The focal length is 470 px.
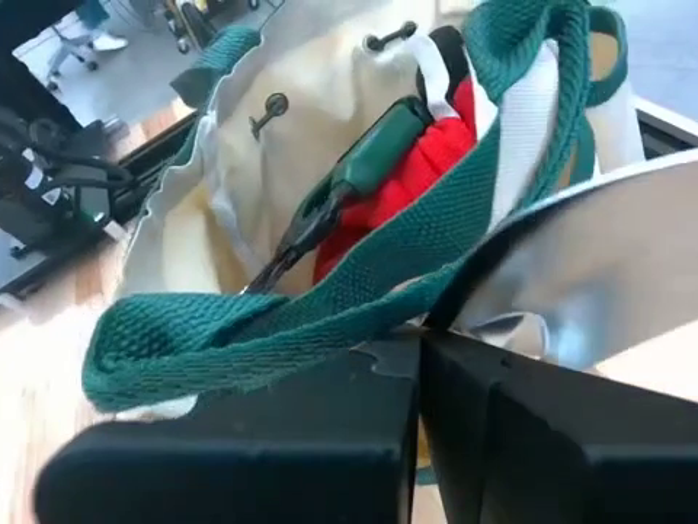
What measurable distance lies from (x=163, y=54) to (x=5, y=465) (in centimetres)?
316.0

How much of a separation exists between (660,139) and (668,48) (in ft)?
5.641

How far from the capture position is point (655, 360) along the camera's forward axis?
0.187 metres

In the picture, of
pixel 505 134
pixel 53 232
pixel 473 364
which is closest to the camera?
pixel 473 364

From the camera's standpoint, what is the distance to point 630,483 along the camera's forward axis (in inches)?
1.46

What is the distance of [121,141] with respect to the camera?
1.730 feet

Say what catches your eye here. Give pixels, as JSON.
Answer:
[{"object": "red glove", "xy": [407, 184]}, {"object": "silver trowel blade", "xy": [636, 249]}]

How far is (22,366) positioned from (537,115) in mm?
391

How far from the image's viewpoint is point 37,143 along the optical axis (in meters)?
0.391

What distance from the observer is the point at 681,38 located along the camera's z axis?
5.038ft

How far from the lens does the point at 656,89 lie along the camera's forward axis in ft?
4.739

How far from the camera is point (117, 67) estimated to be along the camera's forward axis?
313.3 cm

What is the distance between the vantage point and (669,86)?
1.431 meters

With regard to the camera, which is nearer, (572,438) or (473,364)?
(572,438)

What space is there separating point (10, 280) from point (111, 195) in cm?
10.2

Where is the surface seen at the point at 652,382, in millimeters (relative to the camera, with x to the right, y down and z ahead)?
(123, 48, 183)

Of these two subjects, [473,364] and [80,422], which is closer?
[473,364]

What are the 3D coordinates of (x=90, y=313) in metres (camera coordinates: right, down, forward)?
(-0.193, 0.039, 0.361)
